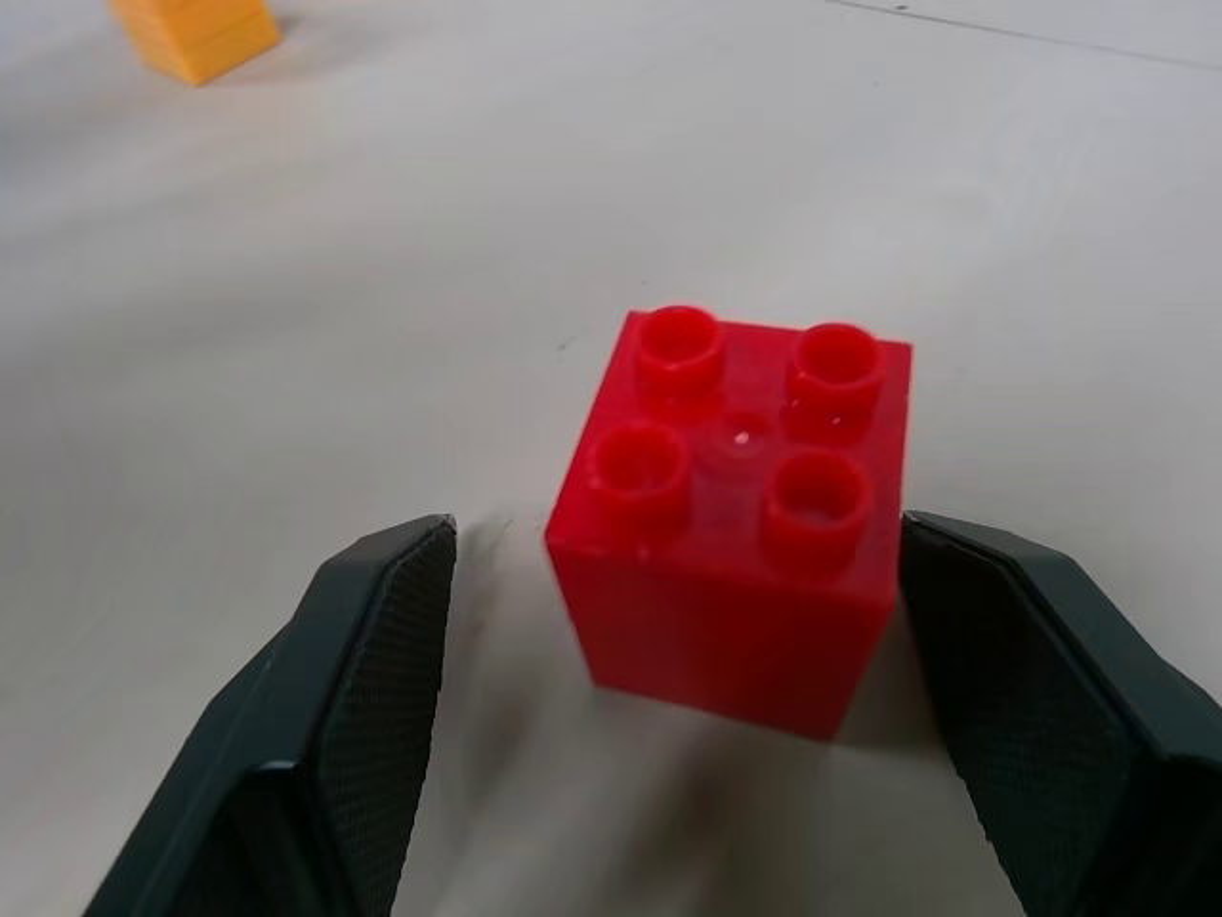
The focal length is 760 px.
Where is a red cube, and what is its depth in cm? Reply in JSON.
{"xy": [722, 535], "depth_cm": 7.1}
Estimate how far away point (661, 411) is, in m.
0.081
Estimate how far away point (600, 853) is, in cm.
8.5
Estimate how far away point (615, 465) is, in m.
0.074
